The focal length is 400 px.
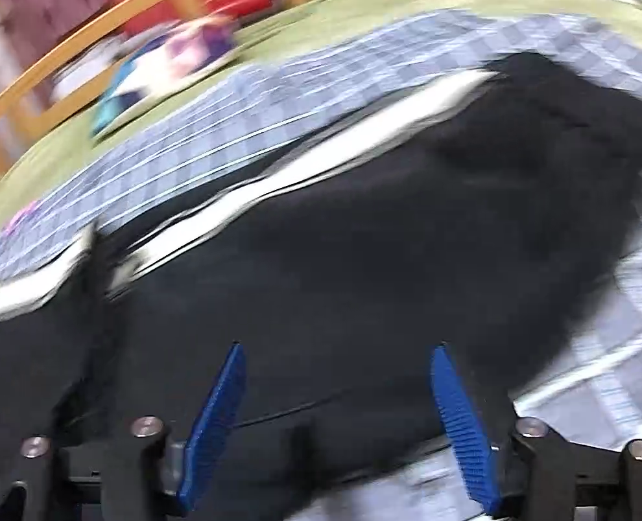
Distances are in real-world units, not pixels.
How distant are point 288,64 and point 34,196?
0.60 m

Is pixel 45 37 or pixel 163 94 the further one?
pixel 45 37

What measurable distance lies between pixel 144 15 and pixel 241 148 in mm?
2007

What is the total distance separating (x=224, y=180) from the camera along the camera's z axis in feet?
1.10

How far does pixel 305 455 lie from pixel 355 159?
0.625ft

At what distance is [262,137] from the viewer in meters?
0.40

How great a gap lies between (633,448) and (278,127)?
1.321ft

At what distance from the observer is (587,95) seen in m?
0.19

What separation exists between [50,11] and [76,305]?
255.0 centimetres

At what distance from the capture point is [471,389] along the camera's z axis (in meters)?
0.09

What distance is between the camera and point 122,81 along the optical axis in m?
0.72

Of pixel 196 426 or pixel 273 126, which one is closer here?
pixel 196 426

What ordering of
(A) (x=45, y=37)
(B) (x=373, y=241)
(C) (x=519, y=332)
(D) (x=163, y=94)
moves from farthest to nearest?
(A) (x=45, y=37) > (D) (x=163, y=94) > (B) (x=373, y=241) > (C) (x=519, y=332)

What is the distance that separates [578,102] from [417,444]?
0.679ft

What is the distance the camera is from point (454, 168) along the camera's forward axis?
0.728 ft

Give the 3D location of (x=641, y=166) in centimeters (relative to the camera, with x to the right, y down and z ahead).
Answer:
(18.1, -5.2, 16.9)

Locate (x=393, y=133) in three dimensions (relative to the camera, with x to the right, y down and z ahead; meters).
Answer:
(0.050, -0.088, 0.265)

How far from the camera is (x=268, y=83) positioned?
51.2 centimetres

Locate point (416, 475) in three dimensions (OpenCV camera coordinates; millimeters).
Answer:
(36, 85, 138)

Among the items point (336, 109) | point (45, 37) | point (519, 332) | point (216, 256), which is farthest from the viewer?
point (45, 37)

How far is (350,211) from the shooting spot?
9.44 inches

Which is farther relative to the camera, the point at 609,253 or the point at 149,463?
the point at 609,253

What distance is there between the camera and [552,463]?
0.202ft
